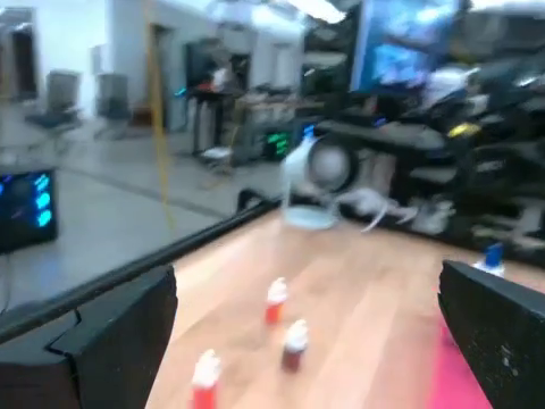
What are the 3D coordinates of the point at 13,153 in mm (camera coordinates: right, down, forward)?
(-2158, -420, 3022)

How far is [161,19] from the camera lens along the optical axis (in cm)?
396.3

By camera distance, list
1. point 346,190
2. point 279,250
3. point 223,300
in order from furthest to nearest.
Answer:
1. point 346,190
2. point 279,250
3. point 223,300

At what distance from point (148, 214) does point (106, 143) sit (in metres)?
2.229

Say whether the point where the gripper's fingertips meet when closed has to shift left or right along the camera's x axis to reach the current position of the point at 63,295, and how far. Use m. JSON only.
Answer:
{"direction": "left", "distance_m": 0.231}

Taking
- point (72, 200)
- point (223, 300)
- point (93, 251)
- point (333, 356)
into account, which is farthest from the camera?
point (72, 200)

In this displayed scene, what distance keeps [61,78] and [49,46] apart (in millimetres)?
323

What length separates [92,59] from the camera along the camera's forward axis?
13.092 ft

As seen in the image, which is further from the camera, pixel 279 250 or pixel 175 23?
pixel 175 23

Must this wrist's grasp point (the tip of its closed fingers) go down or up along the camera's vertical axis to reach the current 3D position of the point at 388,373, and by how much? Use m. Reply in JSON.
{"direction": "down", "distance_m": 0.142}

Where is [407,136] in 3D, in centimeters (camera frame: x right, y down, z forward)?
(40.1, -20.1, 109.6)

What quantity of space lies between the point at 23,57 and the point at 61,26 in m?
0.509

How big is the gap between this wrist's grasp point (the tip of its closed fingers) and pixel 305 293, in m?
0.370

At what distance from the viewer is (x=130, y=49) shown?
4203 mm

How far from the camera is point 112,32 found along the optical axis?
4081mm

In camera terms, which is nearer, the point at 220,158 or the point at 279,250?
the point at 279,250

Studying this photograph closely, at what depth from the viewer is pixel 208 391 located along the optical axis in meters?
0.287

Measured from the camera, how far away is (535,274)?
1.948ft

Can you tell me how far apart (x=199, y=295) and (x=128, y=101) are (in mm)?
4393

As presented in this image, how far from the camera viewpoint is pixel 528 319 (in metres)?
0.072

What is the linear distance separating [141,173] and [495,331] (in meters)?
3.573

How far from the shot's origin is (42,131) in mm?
3559

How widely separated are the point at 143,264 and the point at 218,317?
0.132m

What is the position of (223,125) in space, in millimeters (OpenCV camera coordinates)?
(-536, -853, 3988)

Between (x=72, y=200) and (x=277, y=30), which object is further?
(x=277, y=30)

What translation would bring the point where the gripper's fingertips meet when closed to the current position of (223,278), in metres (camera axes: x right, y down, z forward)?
(-0.074, 0.076, 0.366)

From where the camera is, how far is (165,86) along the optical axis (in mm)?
4147
